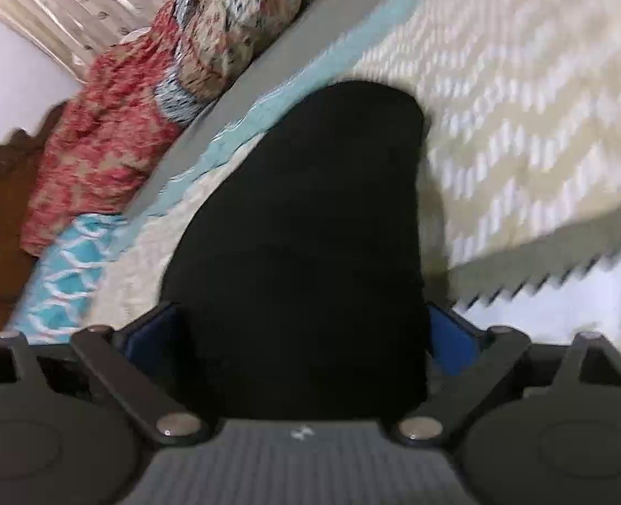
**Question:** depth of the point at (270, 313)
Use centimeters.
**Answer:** The camera is 11.5 cm from the point at (270, 313).

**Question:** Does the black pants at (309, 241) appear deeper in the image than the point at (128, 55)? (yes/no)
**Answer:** no

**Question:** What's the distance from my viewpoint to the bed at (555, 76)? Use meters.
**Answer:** The camera is 0.151 m from the bed at (555, 76).

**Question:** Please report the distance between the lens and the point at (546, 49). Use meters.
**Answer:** Estimated at 0.162 m.

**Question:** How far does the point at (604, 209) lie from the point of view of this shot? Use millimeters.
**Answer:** Roughly 111 mm from the viewpoint.

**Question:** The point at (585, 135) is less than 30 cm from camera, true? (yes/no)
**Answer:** yes

